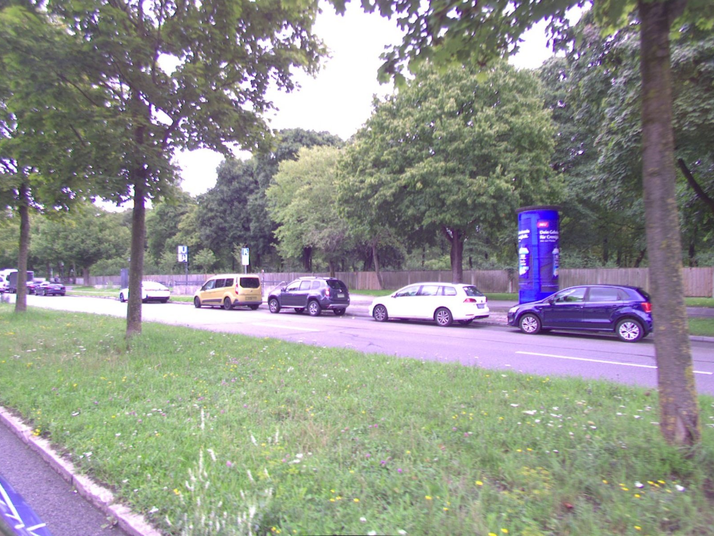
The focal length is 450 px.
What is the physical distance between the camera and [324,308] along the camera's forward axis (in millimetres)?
18705

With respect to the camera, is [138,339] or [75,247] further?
[75,247]

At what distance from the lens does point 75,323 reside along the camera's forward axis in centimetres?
1293

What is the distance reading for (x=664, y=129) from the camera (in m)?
2.87

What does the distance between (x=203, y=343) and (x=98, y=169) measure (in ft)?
13.8

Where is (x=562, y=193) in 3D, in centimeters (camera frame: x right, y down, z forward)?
(1086, -384, 2361)

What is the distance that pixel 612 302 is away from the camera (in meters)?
11.6

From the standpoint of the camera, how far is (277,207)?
44107 mm

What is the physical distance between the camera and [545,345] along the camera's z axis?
1076 cm

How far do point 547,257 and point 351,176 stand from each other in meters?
11.1

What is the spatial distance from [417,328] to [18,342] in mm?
11030

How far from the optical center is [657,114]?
9.68ft

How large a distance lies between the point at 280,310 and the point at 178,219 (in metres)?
61.8

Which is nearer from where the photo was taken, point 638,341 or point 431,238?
point 638,341

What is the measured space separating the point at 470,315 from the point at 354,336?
4.35 meters

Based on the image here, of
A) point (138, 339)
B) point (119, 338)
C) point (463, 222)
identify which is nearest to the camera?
point (138, 339)

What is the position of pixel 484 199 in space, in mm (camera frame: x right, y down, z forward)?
(5493, -2860, 19148)

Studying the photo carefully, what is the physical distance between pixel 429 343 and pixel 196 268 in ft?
208

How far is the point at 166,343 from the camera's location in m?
8.17

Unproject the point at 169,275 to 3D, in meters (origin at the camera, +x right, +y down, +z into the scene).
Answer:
(-29.46, 1.13, 69.74)

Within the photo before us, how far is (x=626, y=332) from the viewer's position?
11339mm

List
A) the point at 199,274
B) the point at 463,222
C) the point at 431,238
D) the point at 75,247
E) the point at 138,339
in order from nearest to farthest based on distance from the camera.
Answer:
the point at 138,339 → the point at 463,222 → the point at 431,238 → the point at 75,247 → the point at 199,274

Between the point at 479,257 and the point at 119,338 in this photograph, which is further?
the point at 479,257
